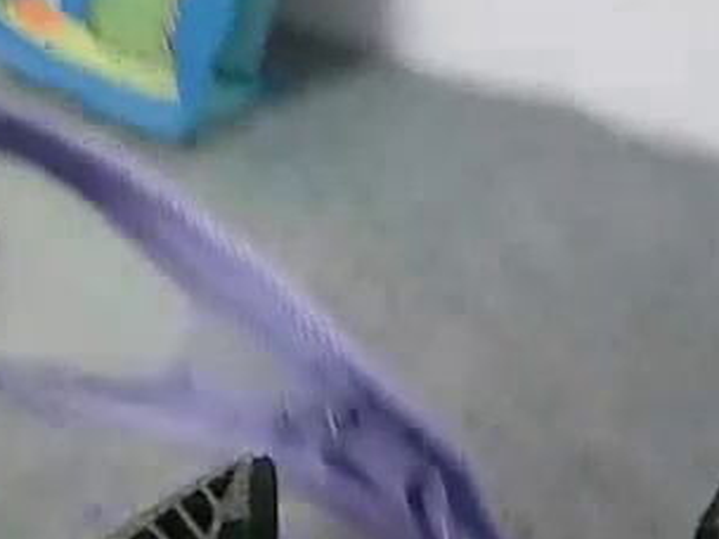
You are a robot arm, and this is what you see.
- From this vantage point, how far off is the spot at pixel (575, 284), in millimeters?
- 439 millimetres
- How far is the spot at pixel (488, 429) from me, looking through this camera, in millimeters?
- 378 millimetres
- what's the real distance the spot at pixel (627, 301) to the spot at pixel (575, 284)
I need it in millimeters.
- 23 millimetres
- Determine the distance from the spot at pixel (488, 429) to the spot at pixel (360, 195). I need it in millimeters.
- 160 millimetres
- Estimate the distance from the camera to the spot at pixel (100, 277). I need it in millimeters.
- 465 millimetres
